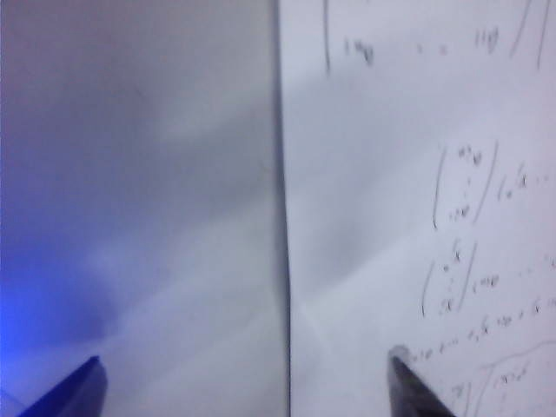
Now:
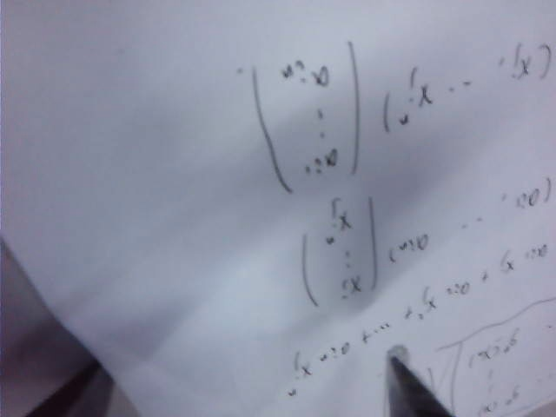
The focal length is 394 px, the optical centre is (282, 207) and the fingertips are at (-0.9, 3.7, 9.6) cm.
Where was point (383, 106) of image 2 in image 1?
[501, 183]
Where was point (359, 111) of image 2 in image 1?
[488, 184]
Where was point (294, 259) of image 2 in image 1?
[422, 277]
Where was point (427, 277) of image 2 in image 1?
[489, 308]
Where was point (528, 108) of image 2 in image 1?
out of view
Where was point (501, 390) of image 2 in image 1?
[507, 412]
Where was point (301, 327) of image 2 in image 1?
[409, 330]
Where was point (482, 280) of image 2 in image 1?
[519, 317]
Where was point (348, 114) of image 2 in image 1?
[483, 184]
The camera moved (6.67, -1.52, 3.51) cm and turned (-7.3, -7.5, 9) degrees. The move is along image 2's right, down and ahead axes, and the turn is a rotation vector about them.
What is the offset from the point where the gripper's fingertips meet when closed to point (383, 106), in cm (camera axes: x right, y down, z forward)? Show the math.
In image 1: (501, 183)
Lens distortion: small
Without the rotation = (501, 183) rotated by (7.3, 7.5, -9) degrees = (569, 85)
Disparity in x = 569 − 383 = 186 px
Pixels from centre = 569 − 282 = 287 px
Depth = (focal length × move right − pixels from centre × move ahead) / disparity = (394 × 6.67 − 287 × 3.51) / 186 = (2627.98 − 1007.37) / 186 = 1620.61 / 186 = 8.7 cm
Right of the camera = (x − centre x) × depth / focal length = (383 − 282) × 8.7 / 394 = 2.2 cm
Down from the camera = (y − centre y) × depth / focal length = (106 − 207) × 8.7 / 394 = -2.2 cm
From the fingertips = (right, down, depth) − fingertips = (2.2, -2.2, 8.7) − (-0.9, 3.7, 9.6) = (3.1, -5.9, -0.9) cm
If I closed now, would that point be between the fingertips? no
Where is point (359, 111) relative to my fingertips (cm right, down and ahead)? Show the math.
In image 1: (488, 184)
Lens distortion: small
Without the rotation = (488, 184) rotated by (7.3, 7.5, -9) degrees = (553, 89)
Disparity in x = 553 − 359 = 194 px
Pixels from centre = 553 − 282 = 271 px
Depth = (focal length × move right − pixels from centre × move ahead) / disparity = (394 × 6.67 − 271 × 3.51) / 194 = (2627.98 − 951.21) / 194 = 1676.77 / 194 = 8.6 cm
Right of the camera = (x − centre x) × depth / focal length = (359 − 282) × 8.6 / 394 = 1.7 cm
Down from the camera = (y − centre y) × depth / focal length = (111 − 207) × 8.6 / 394 = -2.1 cm
From the fingertips = (right, down, depth) − fingertips = (1.7, -2.1, 8.6) − (-0.9, 3.7, 9.6) = (2.6, -5.8, -1.0) cm
If I closed now, would that point be between the fingertips? no
